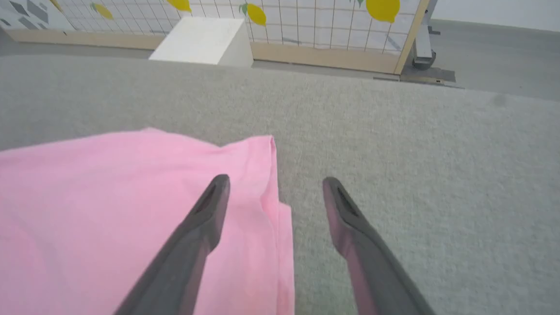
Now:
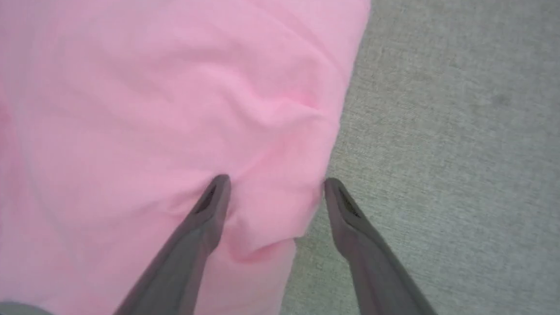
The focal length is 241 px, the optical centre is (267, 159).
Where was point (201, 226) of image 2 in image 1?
on the gripper
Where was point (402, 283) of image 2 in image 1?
on the gripper
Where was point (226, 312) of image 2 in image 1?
out of view
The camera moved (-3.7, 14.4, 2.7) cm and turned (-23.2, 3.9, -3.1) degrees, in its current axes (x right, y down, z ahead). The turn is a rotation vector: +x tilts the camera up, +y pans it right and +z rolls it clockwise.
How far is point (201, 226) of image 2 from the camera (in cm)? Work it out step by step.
In image 1: it moves with the camera, so can't triangulate
Depth ~ 7.7 cm
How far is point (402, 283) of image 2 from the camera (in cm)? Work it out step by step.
In image 1: it moves with the camera, so can't triangulate
Depth ~ 6.1 cm
